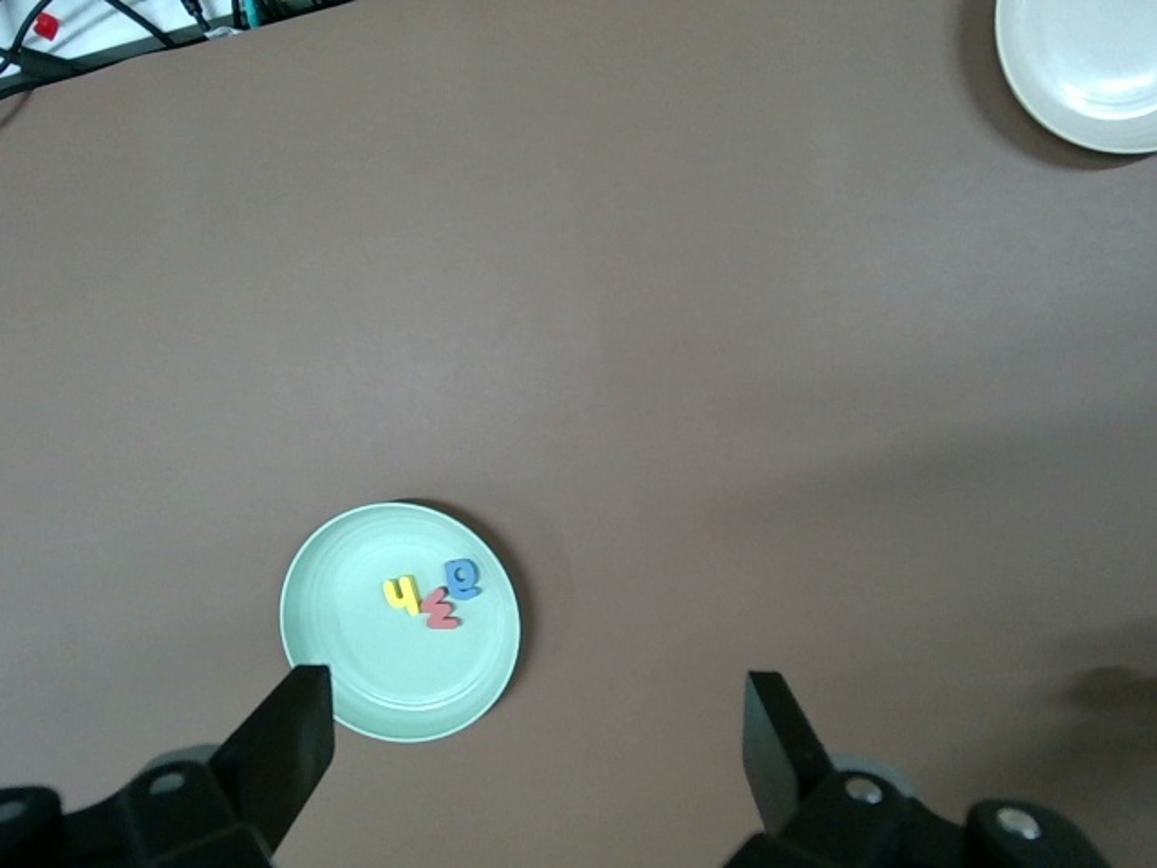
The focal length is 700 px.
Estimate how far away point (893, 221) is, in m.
0.53
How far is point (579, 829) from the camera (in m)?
0.59
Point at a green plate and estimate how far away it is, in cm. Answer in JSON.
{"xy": [411, 682], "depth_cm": 58.7}
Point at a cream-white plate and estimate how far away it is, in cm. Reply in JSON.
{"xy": [1078, 58], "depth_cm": 50.0}
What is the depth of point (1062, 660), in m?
0.55
